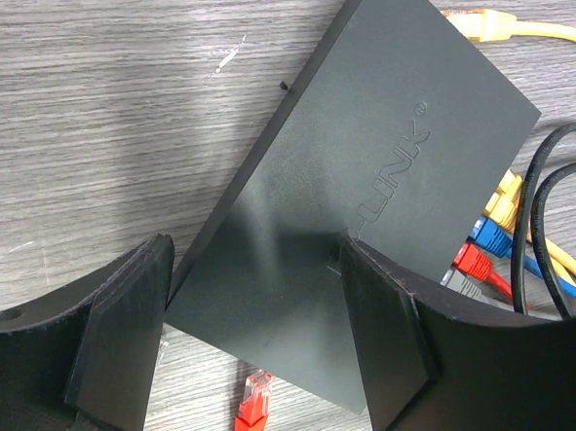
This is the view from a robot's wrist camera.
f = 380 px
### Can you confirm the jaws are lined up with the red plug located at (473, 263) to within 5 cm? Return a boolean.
false

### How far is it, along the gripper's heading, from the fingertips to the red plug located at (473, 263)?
Close to 0.011 m.

